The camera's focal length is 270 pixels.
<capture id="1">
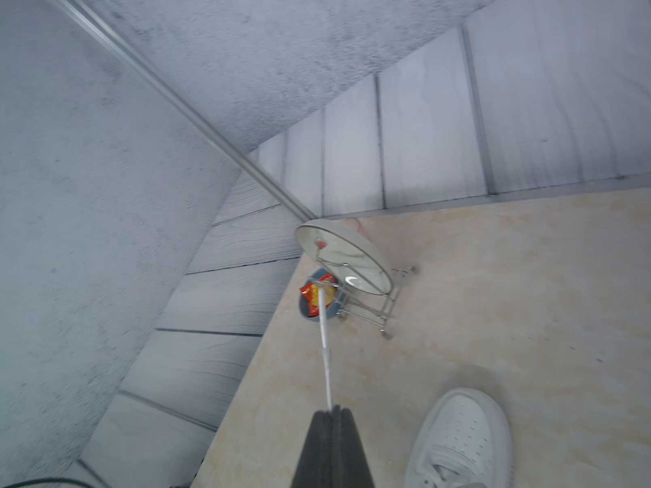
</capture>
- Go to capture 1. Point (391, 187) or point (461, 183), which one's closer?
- Point (461, 183)
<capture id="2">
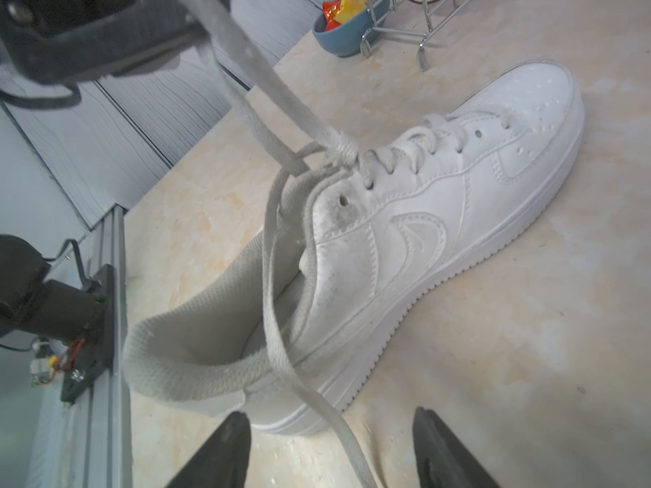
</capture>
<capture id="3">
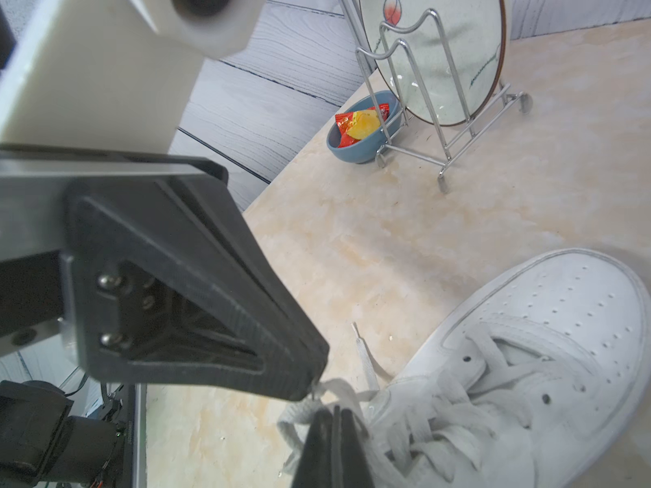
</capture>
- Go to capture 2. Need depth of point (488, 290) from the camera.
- 16.0 centimetres
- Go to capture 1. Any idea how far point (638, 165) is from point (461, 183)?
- 20.3 centimetres
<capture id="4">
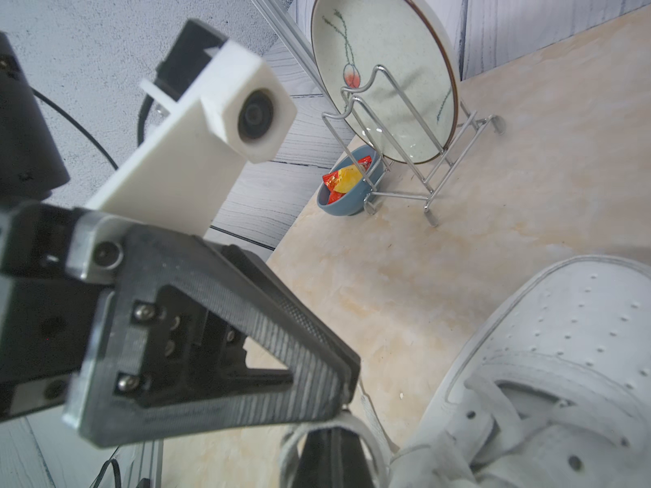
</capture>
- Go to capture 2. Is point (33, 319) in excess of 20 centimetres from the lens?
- Yes
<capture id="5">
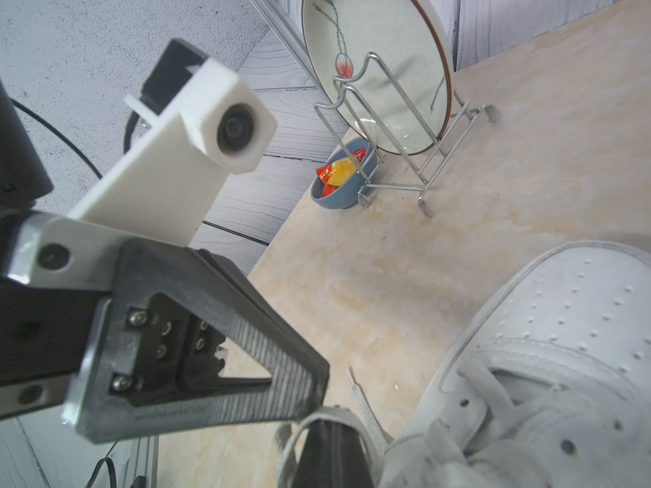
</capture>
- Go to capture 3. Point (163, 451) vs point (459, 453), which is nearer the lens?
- Point (459, 453)
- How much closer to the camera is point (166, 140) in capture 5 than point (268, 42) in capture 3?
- 44.4 centimetres
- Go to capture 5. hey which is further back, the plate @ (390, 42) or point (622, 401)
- The plate @ (390, 42)
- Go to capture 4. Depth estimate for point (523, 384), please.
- 10.3 centimetres
